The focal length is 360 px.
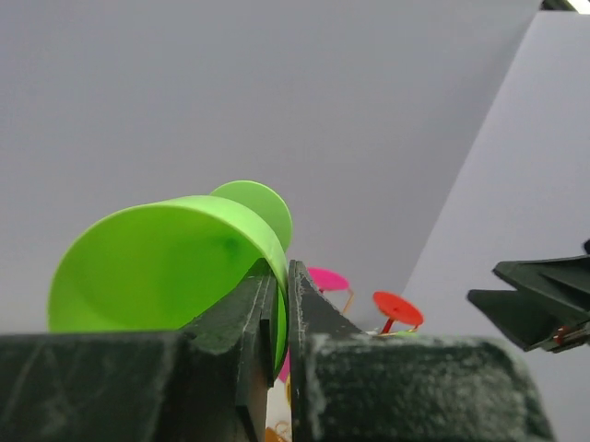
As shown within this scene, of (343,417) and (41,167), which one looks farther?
(41,167)

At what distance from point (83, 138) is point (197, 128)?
17.4 centimetres

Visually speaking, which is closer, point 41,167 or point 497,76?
point 41,167

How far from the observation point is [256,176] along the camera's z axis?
707 mm

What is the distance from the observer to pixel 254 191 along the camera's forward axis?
0.269 m

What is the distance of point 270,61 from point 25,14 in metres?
0.339

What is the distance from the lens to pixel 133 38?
0.514 meters

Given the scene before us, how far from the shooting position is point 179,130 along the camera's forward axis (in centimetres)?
60.2

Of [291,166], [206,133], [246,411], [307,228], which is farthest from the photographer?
[307,228]

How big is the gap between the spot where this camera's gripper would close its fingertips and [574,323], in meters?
0.294

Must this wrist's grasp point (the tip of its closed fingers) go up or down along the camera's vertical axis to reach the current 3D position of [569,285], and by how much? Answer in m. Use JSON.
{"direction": "down", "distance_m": 0.038}

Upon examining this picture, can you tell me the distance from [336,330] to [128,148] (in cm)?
59.6

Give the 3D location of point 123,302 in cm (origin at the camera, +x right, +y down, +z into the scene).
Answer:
(-7.4, 3.3, 15.0)

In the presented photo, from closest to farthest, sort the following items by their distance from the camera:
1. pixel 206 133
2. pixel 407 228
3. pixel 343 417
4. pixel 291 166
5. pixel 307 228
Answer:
pixel 343 417 < pixel 206 133 < pixel 291 166 < pixel 307 228 < pixel 407 228

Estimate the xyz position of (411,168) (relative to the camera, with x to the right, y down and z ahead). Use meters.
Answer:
(0.278, -0.139, 0.889)

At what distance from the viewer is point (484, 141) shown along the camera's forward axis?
93.7 centimetres

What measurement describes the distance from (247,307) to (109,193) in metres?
0.597

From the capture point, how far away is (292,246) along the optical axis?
0.832 meters

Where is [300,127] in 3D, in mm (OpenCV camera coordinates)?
(4, -188, 700)

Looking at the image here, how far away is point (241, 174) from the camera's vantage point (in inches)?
27.20

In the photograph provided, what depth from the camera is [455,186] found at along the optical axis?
3.267ft

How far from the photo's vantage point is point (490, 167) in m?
0.915

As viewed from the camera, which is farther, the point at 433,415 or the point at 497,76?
the point at 497,76

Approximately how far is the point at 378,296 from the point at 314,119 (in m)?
0.376

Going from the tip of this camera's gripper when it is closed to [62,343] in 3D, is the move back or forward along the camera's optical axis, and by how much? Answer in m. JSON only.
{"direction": "back", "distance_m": 0.116}

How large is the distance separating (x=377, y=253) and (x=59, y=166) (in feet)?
2.431

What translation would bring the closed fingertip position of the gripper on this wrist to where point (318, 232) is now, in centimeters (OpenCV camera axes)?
(5.0, 0.2, 69.8)
